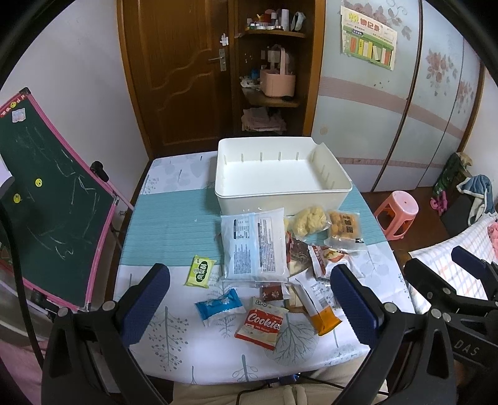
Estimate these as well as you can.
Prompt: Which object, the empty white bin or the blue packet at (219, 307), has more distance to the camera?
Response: the empty white bin

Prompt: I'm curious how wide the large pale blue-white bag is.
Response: 11.6 centimeters

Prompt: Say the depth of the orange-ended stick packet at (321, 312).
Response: 28.3 centimeters

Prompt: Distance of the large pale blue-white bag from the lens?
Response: 35.0 centimeters

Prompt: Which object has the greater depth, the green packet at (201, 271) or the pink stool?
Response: the pink stool

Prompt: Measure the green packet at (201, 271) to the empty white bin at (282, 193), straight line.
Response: 22.4 centimeters

